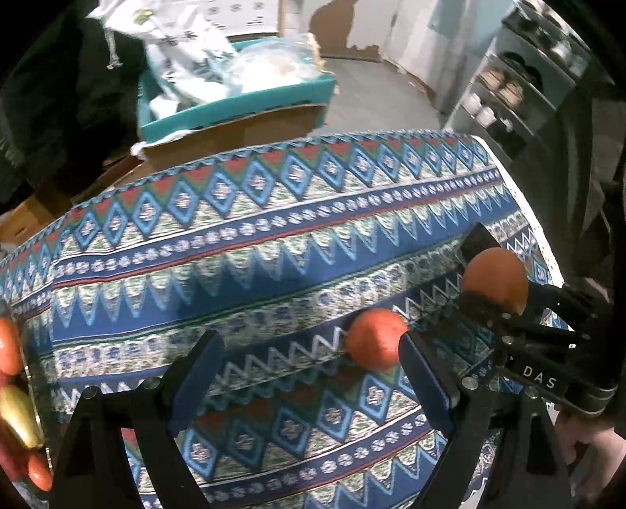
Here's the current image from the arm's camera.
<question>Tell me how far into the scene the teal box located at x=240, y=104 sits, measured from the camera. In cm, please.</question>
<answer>32.0</answer>
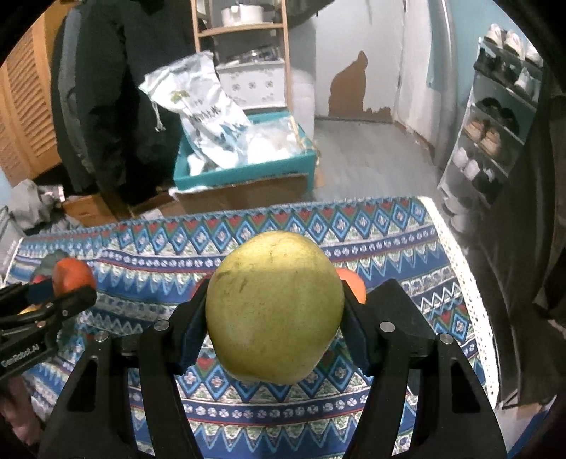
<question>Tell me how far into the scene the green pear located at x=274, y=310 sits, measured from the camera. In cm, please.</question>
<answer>7.2</answer>
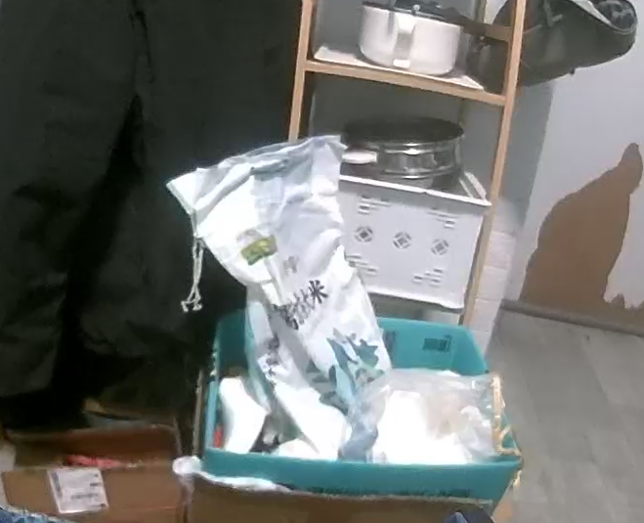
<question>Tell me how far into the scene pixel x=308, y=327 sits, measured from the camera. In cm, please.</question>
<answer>64.1</answer>
